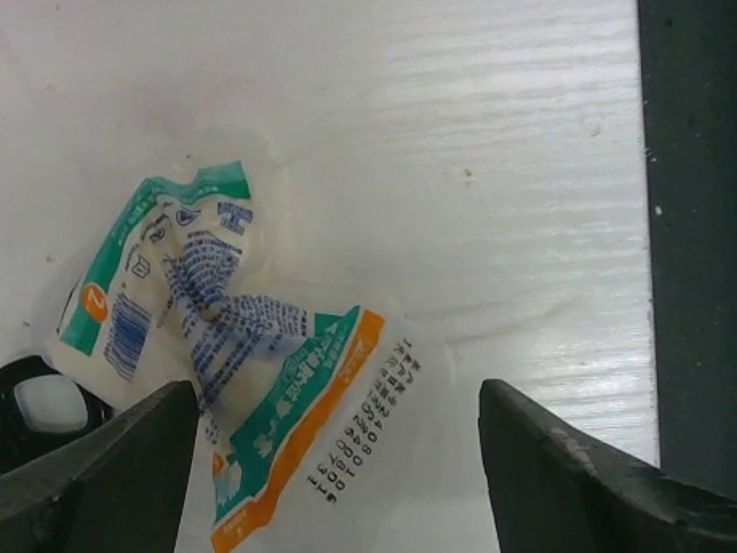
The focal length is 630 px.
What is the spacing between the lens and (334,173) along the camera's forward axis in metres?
0.164

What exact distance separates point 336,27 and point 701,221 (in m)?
0.108

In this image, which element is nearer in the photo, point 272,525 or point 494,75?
point 272,525

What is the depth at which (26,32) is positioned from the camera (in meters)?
0.165

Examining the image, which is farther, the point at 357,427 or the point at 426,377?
the point at 426,377

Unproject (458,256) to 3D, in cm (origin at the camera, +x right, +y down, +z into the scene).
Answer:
(2.3, -0.5, 16.5)

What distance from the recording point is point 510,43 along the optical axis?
159 mm

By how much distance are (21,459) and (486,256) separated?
142mm

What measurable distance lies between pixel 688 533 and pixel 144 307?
124 mm

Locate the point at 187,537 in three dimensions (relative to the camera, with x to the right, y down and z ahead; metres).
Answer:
(-0.053, 0.077, 0.177)

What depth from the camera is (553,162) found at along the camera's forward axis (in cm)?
16.1

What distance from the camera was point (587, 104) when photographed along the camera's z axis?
0.159 m

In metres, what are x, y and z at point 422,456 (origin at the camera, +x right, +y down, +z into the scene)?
(0.015, 0.050, 0.171)

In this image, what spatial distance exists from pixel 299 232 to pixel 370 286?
0.024 metres

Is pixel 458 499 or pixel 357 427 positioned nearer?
pixel 357 427

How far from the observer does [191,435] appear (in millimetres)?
142

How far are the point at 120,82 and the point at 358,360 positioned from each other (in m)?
0.097

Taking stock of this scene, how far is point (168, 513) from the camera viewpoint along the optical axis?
0.122m

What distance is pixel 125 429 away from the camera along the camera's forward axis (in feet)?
0.351

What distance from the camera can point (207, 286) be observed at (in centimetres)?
13.7
